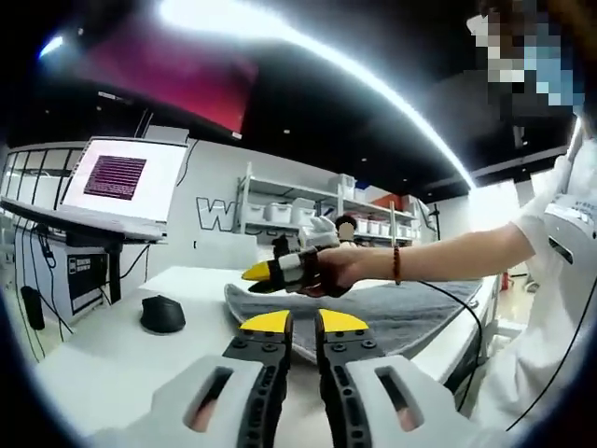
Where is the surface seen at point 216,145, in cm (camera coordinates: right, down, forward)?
(-135.1, -124.7, 276.5)

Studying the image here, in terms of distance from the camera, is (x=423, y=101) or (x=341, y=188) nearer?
(x=423, y=101)

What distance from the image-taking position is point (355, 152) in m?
3.230

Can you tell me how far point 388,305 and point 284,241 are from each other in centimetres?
257.0

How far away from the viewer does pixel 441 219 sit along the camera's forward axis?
445.5 cm

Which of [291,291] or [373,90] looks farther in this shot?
[373,90]

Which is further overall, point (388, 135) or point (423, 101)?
point (388, 135)

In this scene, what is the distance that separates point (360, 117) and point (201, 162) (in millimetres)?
2398

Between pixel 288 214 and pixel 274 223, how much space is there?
0.231 meters

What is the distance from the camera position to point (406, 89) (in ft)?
5.690

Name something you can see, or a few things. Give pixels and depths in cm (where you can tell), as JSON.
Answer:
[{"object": "black mouse", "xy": [162, 314], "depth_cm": 17.5}, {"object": "grey towel", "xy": [410, 313], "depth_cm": 27.2}, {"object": "white table", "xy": [112, 359]}]

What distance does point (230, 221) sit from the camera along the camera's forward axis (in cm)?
276.4

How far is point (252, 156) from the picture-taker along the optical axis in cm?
310.1

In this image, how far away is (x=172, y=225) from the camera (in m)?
2.255

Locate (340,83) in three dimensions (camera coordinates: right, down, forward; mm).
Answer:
(446, -1629, 1849)

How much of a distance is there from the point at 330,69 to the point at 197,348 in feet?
7.839

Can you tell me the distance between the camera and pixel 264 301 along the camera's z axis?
380mm

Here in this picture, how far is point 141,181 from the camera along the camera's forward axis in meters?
0.326
